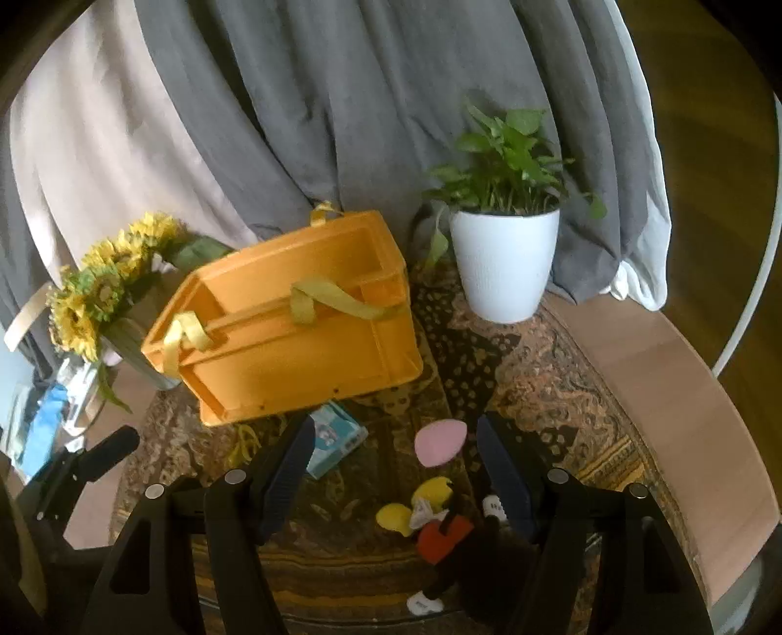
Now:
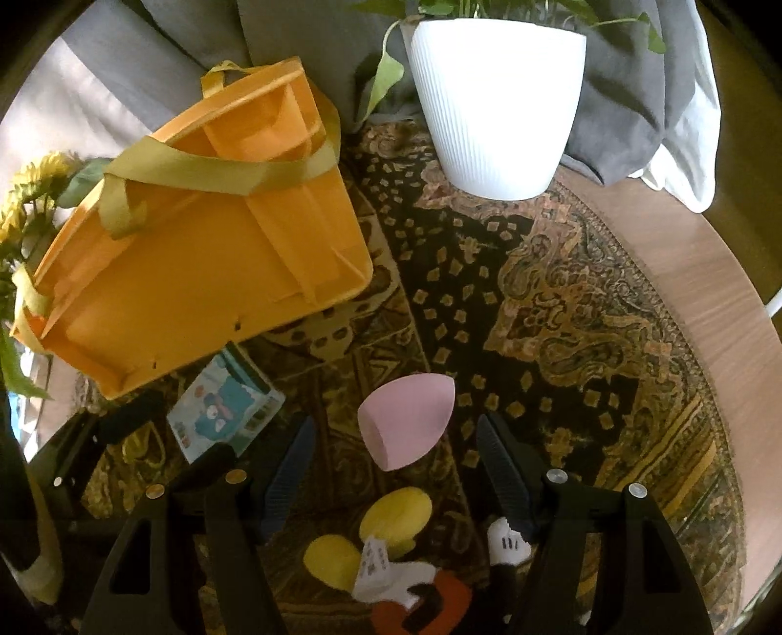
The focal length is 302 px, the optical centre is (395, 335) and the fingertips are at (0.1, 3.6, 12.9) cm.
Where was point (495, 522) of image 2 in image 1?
[488, 497]
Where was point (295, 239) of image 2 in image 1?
[386, 344]
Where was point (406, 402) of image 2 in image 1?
[438, 434]
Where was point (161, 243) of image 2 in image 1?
[310, 333]
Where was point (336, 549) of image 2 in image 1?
[397, 509]
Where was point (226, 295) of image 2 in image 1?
[335, 370]
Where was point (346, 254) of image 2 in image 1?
[408, 354]
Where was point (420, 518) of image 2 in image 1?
[446, 489]
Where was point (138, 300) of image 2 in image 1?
[276, 361]
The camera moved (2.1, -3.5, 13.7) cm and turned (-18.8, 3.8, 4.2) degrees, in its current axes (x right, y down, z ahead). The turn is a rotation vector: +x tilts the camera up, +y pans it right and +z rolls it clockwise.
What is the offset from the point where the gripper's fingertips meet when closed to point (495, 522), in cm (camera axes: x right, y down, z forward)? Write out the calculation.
Same point in image 1: (488, 497)
Lens distortion: large, but it mostly cancels out here
With the camera's turn undone = (488, 497) rotated by (18.8, -3.8, -4.2) degrees = (465, 378)
Parallax in y = 378 - 522 = -144 px
Pixels from centre = 378 - 335 = 43 px
Depth = (focal length * move down - pixels from centre * move ahead) / parallax = (302 * (-3.5) - 43 * 13.7) / (-144) = (-1057 - 589.1) / (-144) = -1646.1 / (-144) = 11.4 cm
Right of the camera ~ 4.6 cm
Down from the camera ~ 8.6 cm
From the fingertips = (right, down, depth) - fingertips = (4.6, 8.6, 11.4) - (0.1, 3.6, 12.9) = (4.5, 5.0, -1.5) cm
Between the fingers? no
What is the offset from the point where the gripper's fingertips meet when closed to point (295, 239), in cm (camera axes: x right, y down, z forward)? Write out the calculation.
Same point in image 1: (386, 344)
Lens distortion: too large to triangulate
Depth ~ 14.6 cm
Right of the camera ~ -5.2 cm
Down from the camera ~ -5.1 cm
From the fingertips = (right, down, depth) - fingertips = (-5.2, -5.1, 14.6) - (0.1, 3.6, 12.9) = (-5.3, -8.7, 1.7) cm
Between the fingers? no
